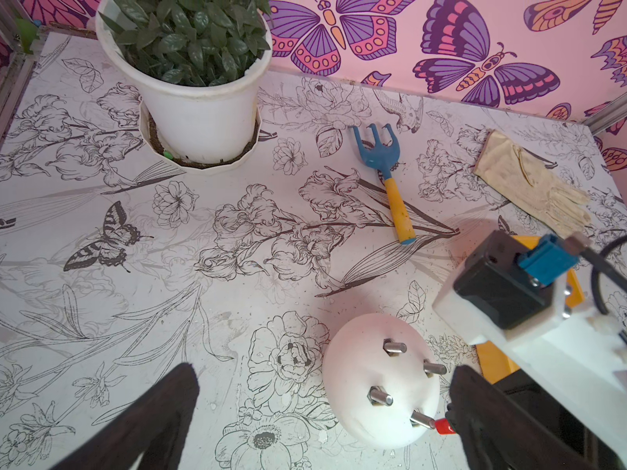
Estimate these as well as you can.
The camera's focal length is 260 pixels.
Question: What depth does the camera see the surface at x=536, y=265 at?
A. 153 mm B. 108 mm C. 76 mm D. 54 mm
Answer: B

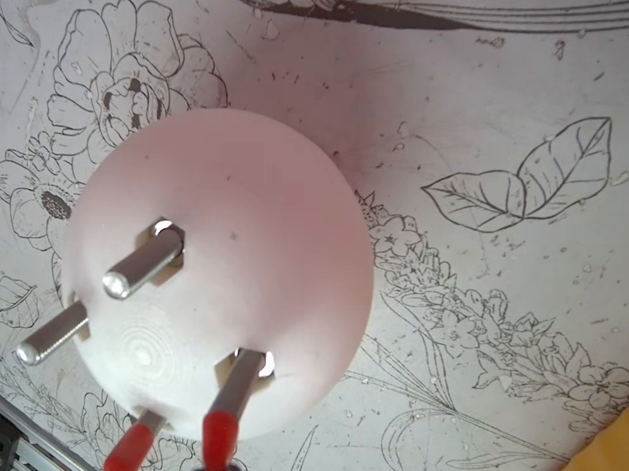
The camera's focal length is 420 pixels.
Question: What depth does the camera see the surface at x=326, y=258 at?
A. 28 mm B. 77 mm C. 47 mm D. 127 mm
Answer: D

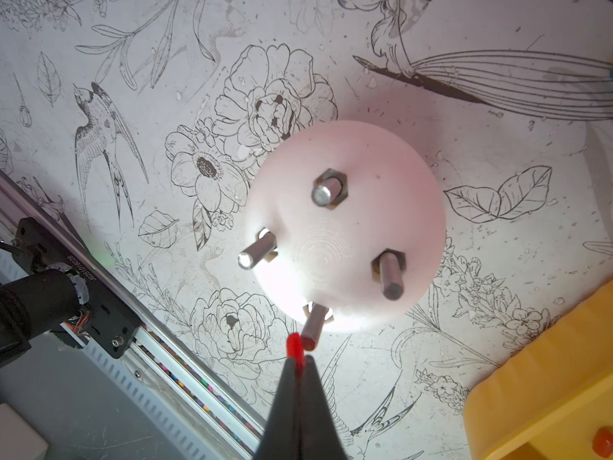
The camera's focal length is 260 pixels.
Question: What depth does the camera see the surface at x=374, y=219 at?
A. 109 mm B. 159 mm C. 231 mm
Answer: A

